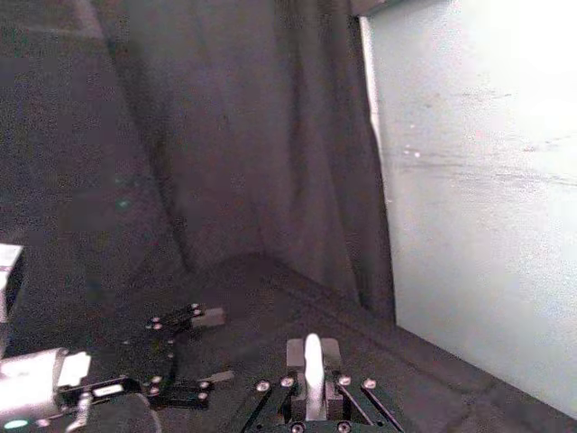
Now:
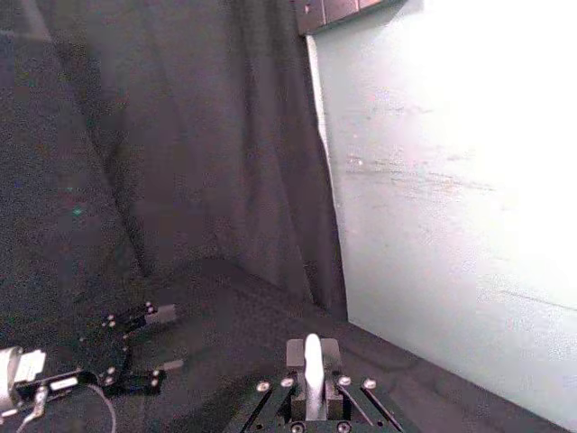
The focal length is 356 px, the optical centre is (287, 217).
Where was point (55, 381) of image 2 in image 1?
[99, 387]
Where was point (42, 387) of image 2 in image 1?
[86, 393]
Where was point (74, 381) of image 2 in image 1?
[118, 388]
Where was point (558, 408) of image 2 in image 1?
out of view
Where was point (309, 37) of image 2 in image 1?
[363, 18]
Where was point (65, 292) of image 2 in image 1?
[111, 285]
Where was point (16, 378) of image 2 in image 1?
[61, 382]
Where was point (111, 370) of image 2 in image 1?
[156, 379]
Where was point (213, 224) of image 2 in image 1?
[257, 218]
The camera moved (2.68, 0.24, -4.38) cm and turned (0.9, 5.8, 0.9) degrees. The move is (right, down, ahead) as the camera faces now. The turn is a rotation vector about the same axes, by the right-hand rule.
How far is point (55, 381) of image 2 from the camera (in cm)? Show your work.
In image 1: (99, 387)
Lens distortion: small
With the camera's turn undone = (99, 387) rotated by (-0.9, -5.8, -0.9) degrees = (51, 408)
Shift in y = 408 − 381 = 27 px
Pixels from centre = 408 − 217 = 191 px
Depth = (focal length × move down − pixels from centre × move ahead) ÷ shift = (356 × 0.24 − 191 × (-4.38)) ÷ 27 = (85.44 − (-836.58)) ÷ 27 = 922.02 ÷ 27 = 34.1 cm
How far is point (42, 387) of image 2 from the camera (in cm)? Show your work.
In image 1: (86, 393)
Lens distortion: small
With the camera's turn undone = (86, 393) rotated by (-0.9, -5.8, -0.9) degrees = (37, 416)
Shift in y = 416 − 387 = 29 px
Pixels from centre = 416 − 217 = 199 px
Depth = (focal length × move down − pixels from centre × move ahead) ÷ shift = (356 × 0.24 − 199 × (-4.38)) ÷ 29 = (85.44 − (-871.62)) ÷ 29 = 957.06 ÷ 29 = 33.0 cm
